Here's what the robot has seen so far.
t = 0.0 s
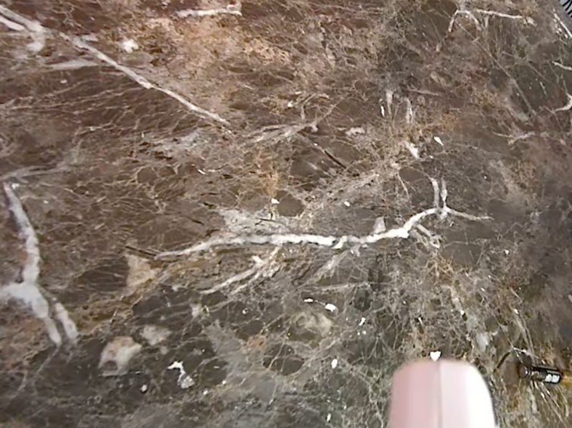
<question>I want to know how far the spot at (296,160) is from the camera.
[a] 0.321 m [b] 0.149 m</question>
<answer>[a] 0.321 m</answer>
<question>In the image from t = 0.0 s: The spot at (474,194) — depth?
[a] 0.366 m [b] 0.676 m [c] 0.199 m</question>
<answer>[a] 0.366 m</answer>
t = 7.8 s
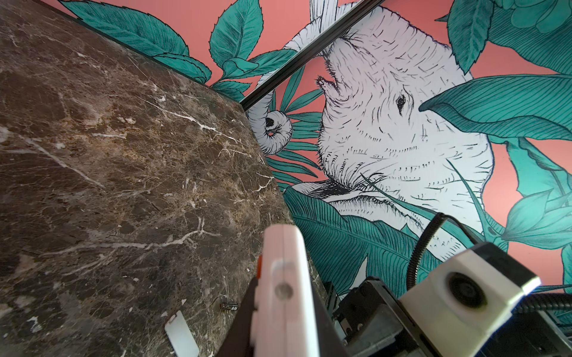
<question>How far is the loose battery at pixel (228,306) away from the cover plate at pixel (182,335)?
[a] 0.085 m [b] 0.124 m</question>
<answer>[a] 0.085 m</answer>
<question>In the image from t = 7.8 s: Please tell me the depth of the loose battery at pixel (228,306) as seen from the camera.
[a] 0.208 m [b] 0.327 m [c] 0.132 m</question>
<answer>[b] 0.327 m</answer>
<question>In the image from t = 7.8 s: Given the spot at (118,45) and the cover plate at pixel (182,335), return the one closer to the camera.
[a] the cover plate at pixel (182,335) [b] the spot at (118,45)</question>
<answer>[a] the cover plate at pixel (182,335)</answer>
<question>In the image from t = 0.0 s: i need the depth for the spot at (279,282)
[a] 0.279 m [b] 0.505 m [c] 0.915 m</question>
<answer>[a] 0.279 m</answer>
